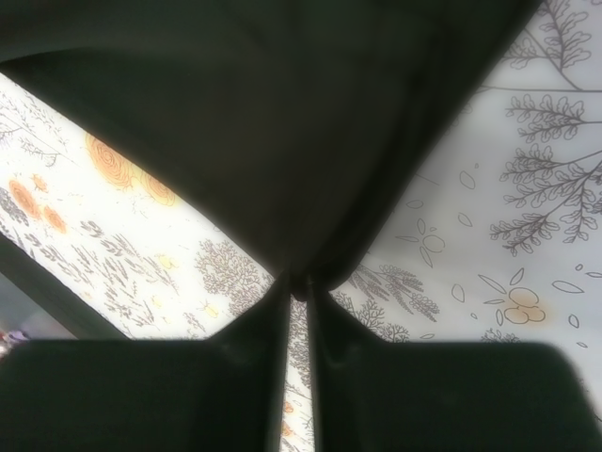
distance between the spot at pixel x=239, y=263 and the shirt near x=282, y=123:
3.7 in.
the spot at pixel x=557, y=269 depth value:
4.8 in.
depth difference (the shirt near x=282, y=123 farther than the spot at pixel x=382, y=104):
1.1 in.
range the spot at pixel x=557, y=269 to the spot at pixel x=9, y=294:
28.1 in.
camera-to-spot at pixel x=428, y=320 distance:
6.4 in.
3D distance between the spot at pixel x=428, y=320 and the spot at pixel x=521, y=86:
4.0 in.
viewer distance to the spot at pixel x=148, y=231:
9.7 in.
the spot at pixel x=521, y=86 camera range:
4.0 in.
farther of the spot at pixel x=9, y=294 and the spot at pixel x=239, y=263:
The spot at pixel x=9, y=294.
